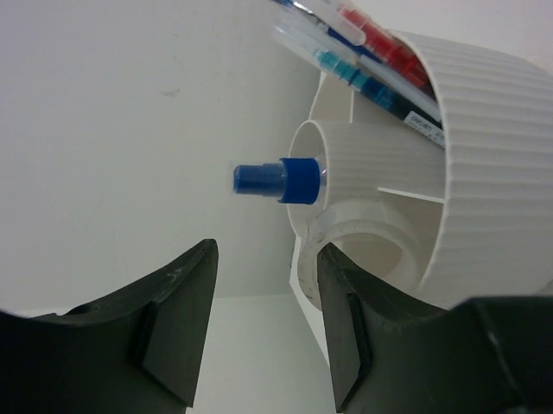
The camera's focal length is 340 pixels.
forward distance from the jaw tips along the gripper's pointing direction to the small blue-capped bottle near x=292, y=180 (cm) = 2.2
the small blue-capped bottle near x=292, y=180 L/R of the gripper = right
